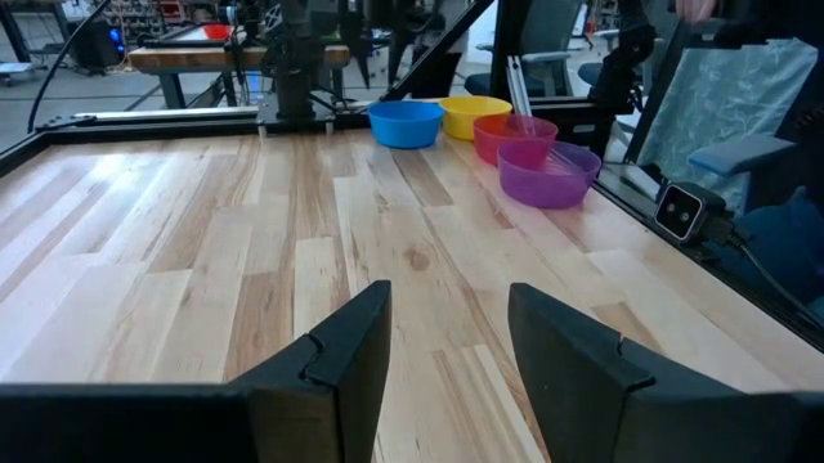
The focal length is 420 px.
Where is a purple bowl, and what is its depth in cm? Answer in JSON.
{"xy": [547, 188], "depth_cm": 45.5}
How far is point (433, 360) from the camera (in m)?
0.28
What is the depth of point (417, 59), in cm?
68.2
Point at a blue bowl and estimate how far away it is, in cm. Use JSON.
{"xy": [419, 121], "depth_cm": 61.8}
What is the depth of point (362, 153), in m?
0.63
